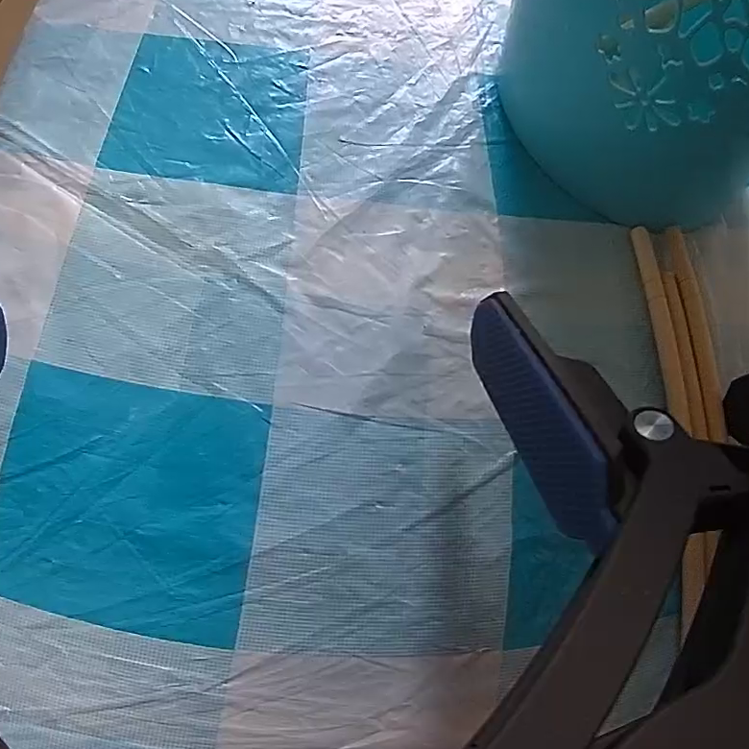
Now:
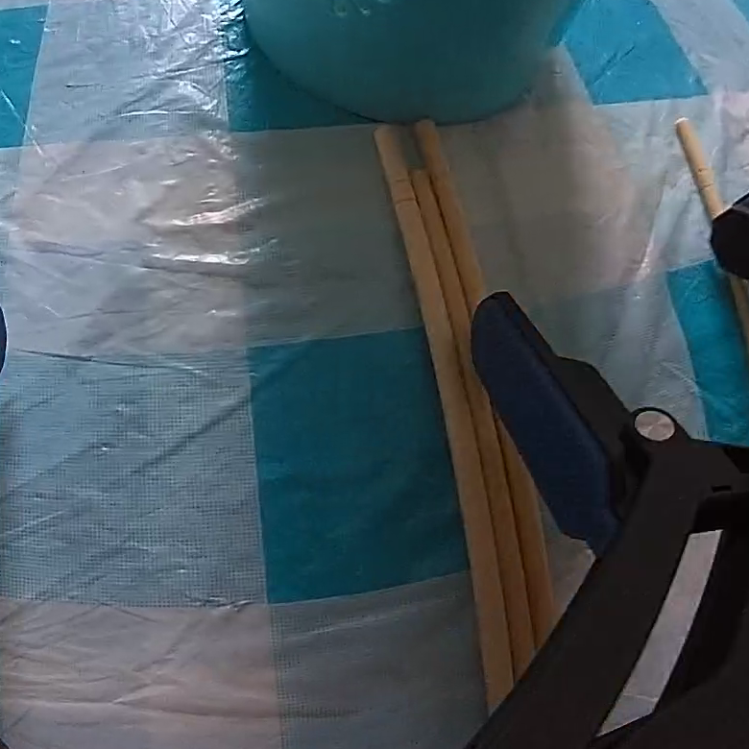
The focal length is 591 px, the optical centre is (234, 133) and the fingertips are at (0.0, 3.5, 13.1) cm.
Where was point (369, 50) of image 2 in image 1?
[639, 161]
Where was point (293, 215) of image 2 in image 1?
[556, 301]
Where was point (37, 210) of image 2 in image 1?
[318, 264]
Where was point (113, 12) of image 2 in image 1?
[378, 73]
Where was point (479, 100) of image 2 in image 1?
[696, 216]
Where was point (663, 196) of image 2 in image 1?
out of view
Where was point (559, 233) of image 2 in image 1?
[741, 341]
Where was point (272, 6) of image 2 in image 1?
[543, 101]
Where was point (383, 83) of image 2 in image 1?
[636, 190]
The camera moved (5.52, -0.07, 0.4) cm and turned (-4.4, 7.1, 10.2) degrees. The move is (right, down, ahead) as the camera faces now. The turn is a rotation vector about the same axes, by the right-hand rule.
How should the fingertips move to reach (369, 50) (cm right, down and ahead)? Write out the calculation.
In image 1: (639, 161)
Lens distortion: too large to triangulate
Depth: about 13.3 cm
Right of the camera = (x - centre x) * depth / focal length = (369 - 234) * 13.3 / 591 = 3.0 cm
Down from the camera = (y - centre y) * depth / focal length = (50 - 133) * 13.3 / 591 = -1.9 cm
From the fingertips = (right, down, depth) - fingertips = (3.0, -1.9, 13.3) - (0.0, 3.5, 13.1) = (3.0, -5.4, 0.2) cm
If I closed now, would that point be between the fingertips? no
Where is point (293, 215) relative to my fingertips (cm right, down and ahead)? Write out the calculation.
In image 1: (556, 301)
Lens distortion: too large to triangulate
Depth: about 13.6 cm
Right of the camera = (x - centre x) * depth / focal length = (293 - 234) * 13.6 / 591 = 1.4 cm
Down from the camera = (y - centre y) * depth / focal length = (215 - 133) * 13.6 / 591 = 1.9 cm
From the fingertips = (right, down, depth) - fingertips = (1.4, 1.9, 13.6) - (0.0, 3.5, 13.1) = (1.4, -1.6, 0.5) cm
If I closed now, would that point be between the fingertips? maybe
